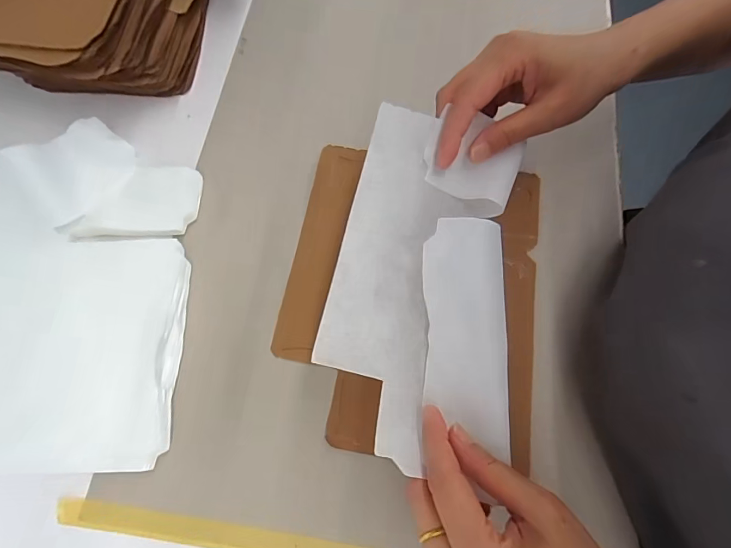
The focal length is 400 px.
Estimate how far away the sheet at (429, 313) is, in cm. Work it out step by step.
Edge pixels: (424, 114), (410, 478)
Actual size ≈ 22.7 cm
Apparent size = √((424 − 410)² + (478 − 114)²) = 364 px
Distance = focal length × actual size ÷ apparent size = 400 × 22.7 ÷ 364 = 24.9 cm
